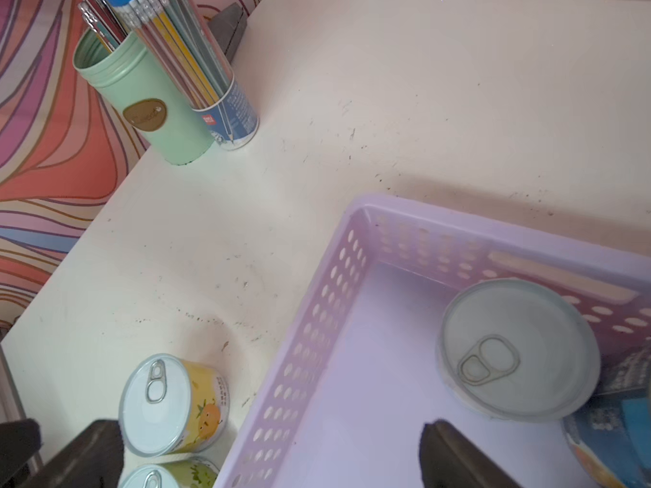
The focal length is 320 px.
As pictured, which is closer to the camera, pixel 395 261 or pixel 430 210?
pixel 430 210

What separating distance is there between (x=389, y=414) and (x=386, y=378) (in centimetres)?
2.5

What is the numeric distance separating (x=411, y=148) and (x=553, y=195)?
0.416 ft

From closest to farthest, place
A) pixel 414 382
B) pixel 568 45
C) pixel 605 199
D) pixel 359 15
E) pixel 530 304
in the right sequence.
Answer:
pixel 530 304 → pixel 414 382 → pixel 605 199 → pixel 568 45 → pixel 359 15

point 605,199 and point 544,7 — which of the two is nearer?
point 605,199

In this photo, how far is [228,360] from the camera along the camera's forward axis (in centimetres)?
31.0

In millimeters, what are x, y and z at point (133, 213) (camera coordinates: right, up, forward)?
(-284, 42, 441)

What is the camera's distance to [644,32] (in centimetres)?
34.8

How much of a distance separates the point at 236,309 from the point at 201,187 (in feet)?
0.59

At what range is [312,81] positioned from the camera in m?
0.45

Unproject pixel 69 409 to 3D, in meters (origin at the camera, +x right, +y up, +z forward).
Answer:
(-0.300, -0.182, 0.331)

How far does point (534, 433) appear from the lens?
0.775 feet

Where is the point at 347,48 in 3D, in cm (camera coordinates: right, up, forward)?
(2.5, 24.4, 45.3)

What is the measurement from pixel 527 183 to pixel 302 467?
294 mm

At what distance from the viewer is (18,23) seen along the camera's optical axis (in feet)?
1.17

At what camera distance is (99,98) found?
456 millimetres

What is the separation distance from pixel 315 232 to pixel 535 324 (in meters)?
0.20

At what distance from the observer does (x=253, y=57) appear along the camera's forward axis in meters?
0.51

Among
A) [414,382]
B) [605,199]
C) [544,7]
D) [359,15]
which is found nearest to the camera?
[414,382]

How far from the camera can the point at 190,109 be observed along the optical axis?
40.4 cm

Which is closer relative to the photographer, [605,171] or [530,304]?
[530,304]

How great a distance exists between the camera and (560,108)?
1.101ft

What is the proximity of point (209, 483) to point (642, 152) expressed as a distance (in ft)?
1.39
